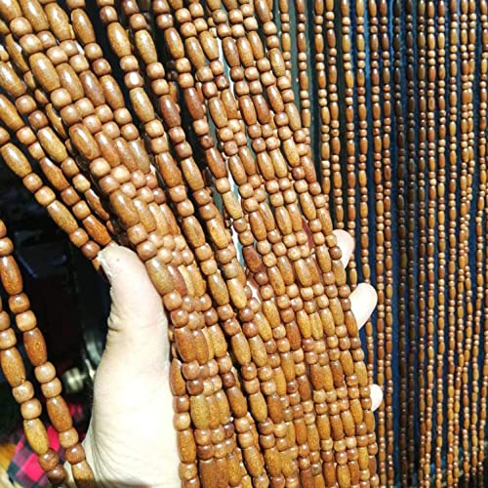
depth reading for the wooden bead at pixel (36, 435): 34 cm.
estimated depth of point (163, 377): 37 cm.
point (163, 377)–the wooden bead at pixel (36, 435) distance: 6 cm.
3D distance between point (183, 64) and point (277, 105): 6 cm.
